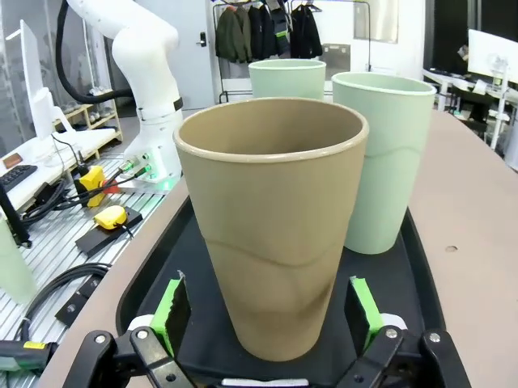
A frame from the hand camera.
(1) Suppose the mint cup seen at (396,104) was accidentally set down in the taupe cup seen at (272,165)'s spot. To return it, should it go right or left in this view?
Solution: right
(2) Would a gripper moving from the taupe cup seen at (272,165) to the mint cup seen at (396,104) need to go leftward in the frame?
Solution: no
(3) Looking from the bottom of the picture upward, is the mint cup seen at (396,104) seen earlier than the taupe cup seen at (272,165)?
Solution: no
